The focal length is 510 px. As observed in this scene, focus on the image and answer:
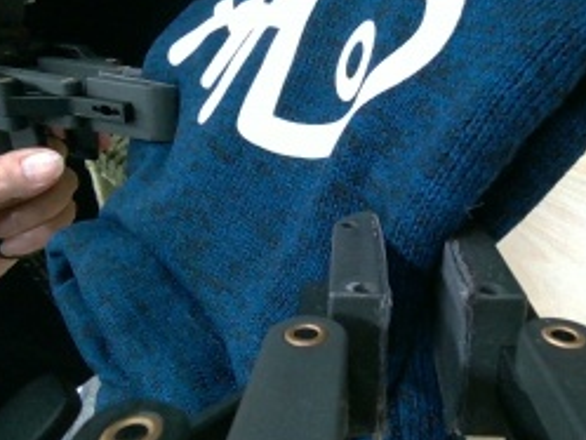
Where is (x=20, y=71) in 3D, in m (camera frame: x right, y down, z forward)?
(-0.116, -0.064, 0.232)

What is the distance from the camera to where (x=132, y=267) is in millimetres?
190

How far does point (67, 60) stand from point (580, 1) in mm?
246

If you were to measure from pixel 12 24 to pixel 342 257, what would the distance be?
0.848 ft

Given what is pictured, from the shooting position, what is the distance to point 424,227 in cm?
8.9

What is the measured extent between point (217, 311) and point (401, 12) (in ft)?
0.338

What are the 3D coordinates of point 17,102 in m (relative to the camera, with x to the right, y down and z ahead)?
(-0.110, -0.048, 0.220)

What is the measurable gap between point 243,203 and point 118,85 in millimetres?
90

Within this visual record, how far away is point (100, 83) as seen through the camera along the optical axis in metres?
0.222

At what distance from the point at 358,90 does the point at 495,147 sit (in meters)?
0.050

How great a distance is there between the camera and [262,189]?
0.163m

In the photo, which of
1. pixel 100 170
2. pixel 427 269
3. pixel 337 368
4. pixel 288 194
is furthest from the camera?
pixel 100 170

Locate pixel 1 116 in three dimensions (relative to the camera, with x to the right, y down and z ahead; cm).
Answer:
(-12.0, -4.3, 22.6)

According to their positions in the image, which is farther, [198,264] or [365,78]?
[198,264]

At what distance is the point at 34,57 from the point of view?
264 mm

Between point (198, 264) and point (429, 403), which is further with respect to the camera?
point (198, 264)

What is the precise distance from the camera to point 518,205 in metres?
0.107

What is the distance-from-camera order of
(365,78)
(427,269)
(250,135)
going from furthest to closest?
1. (250,135)
2. (365,78)
3. (427,269)

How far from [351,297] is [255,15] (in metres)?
0.153

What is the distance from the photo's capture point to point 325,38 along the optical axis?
16.0 centimetres

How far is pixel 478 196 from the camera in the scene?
0.089 m

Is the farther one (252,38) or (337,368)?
(252,38)

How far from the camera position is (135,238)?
0.202 meters
